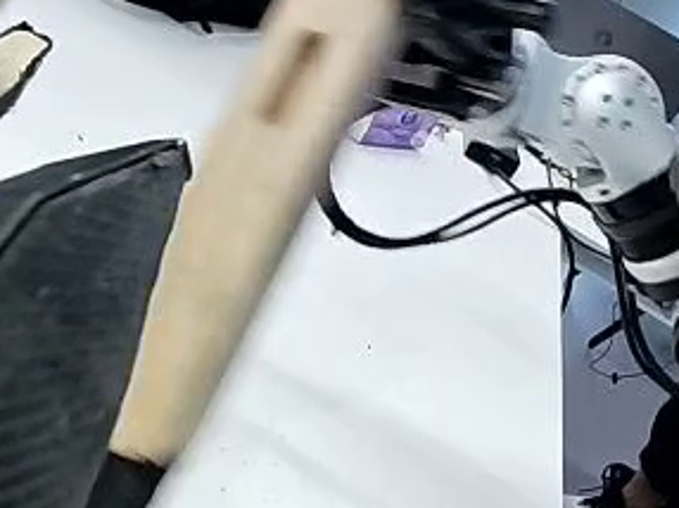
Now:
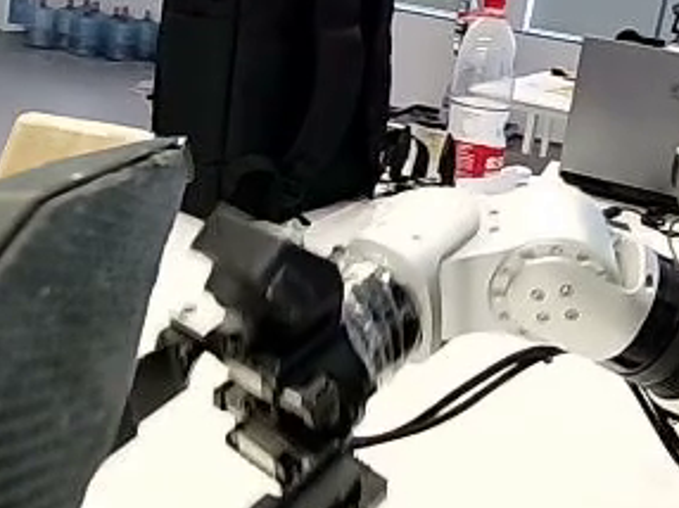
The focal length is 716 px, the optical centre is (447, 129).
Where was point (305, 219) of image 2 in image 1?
[208, 28]
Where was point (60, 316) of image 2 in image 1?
on the gripper
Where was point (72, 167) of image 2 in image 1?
on the gripper
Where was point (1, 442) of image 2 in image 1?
on the gripper
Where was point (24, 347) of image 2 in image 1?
on the gripper
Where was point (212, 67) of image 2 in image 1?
out of view
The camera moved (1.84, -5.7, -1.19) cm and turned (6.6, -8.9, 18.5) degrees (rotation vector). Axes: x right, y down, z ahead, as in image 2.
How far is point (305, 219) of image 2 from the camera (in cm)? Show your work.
Same point in image 1: (208, 28)
Lens distortion: small
Corrected for the turn = (208, 28) rotated by (-6.6, 8.9, -18.5) degrees = (320, 172)
Shift in y = 172 − 219 = -47 px
Pixels from centre = 172 − 129 = 43 px
Depth = (focal length × move down − pixels from centre × move ahead) / shift = (716 × (-5.7) − 43 × (-1.19)) / (-47) = (-4081.2 − (-51.17)) / (-47) = -4030.03 / (-47) = 85.7 cm
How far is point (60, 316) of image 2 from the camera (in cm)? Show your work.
Same point in image 1: it moves with the camera, so can't triangulate
Estimated depth ≈ 6.9 cm
